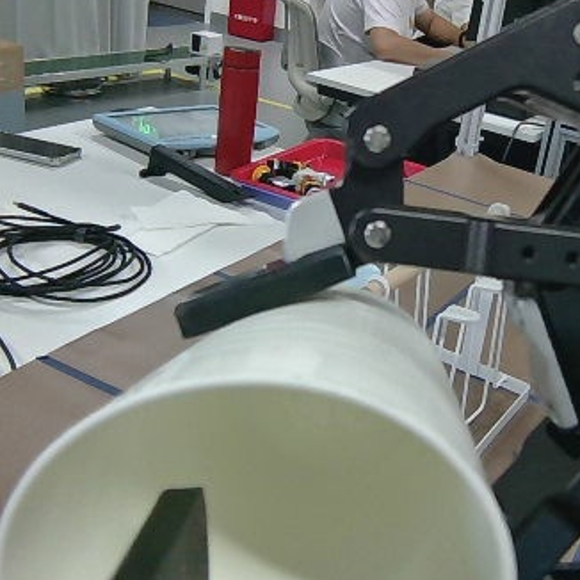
jaw alignment to the white cup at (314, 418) (centimeters) ... left: 3, up: 1
